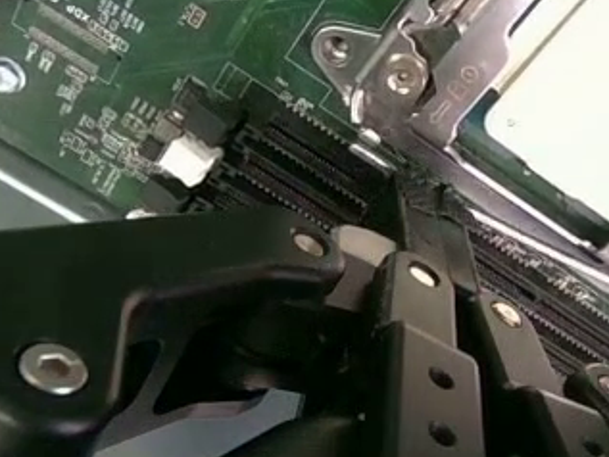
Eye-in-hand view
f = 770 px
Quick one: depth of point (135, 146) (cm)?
Approx. 16.7 centimetres.
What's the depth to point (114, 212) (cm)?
Approx. 17.8 centimetres.
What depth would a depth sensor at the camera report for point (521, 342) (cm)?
Approx. 11.6 centimetres.
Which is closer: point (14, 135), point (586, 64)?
Point (586, 64).
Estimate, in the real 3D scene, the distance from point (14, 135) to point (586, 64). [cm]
Approx. 11.9 centimetres.
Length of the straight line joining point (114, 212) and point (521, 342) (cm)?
Approx. 10.1 centimetres.
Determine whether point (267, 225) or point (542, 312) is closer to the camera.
Point (267, 225).
